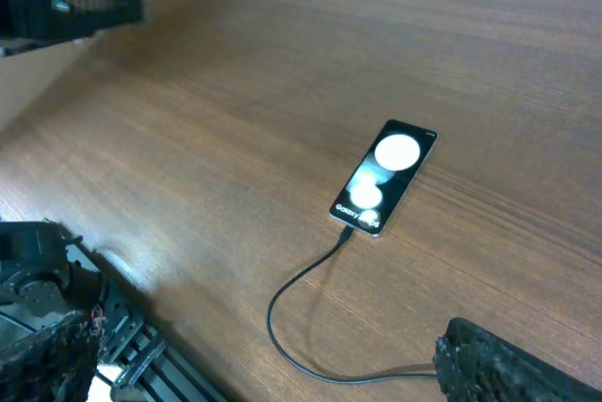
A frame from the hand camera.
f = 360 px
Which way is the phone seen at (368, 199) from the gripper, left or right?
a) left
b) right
b
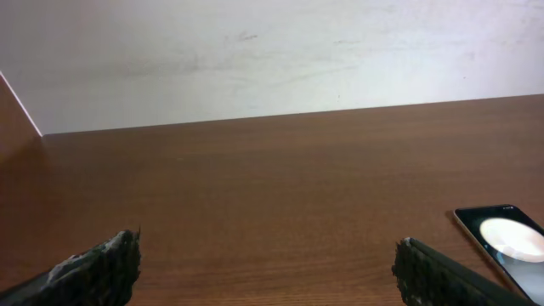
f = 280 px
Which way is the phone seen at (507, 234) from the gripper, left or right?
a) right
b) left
a
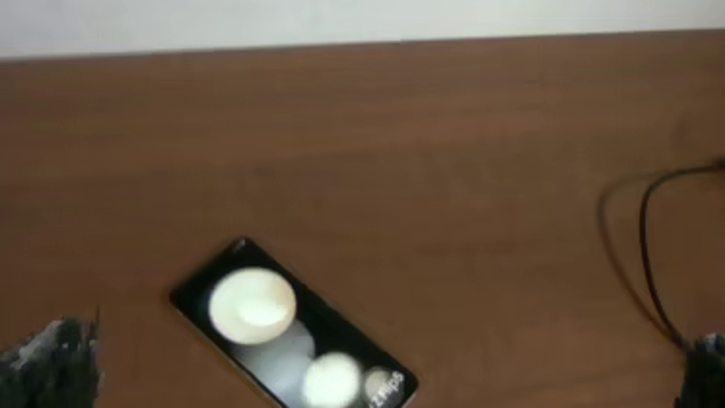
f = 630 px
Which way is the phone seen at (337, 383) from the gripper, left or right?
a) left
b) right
a
